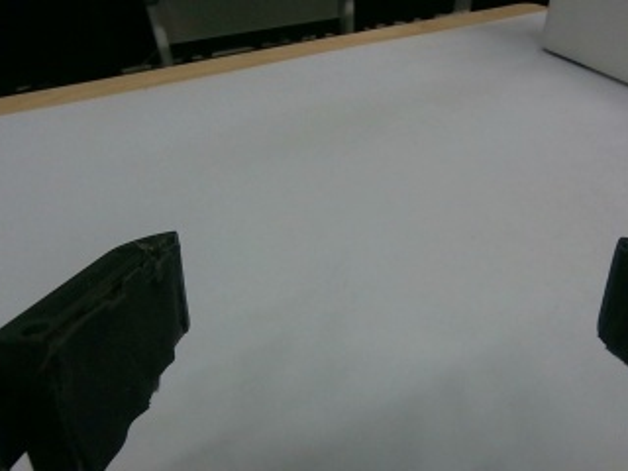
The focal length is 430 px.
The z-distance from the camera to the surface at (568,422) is 0.151 m.
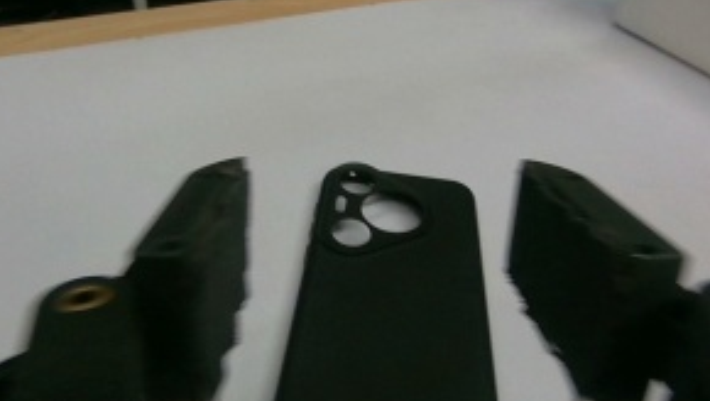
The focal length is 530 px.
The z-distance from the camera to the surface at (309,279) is 0.220 m.
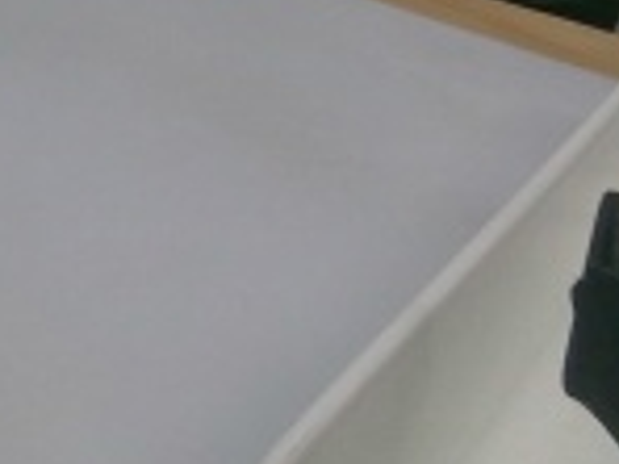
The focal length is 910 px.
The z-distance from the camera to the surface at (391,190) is 0.334 m.
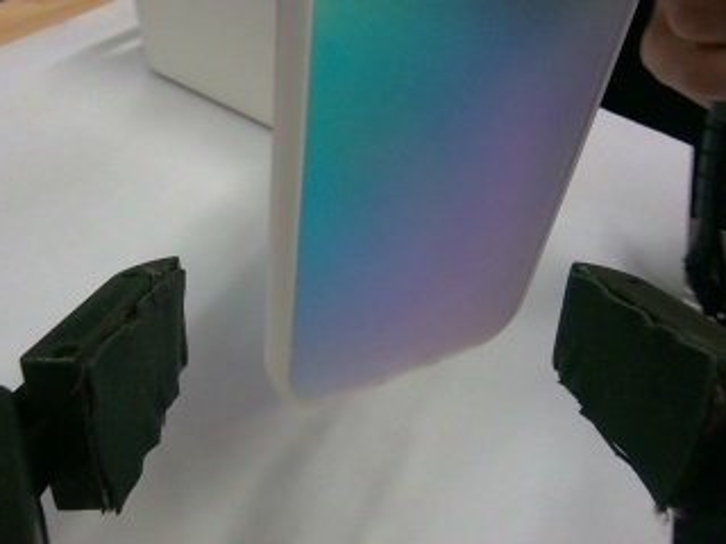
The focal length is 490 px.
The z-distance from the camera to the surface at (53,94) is 0.323 m.
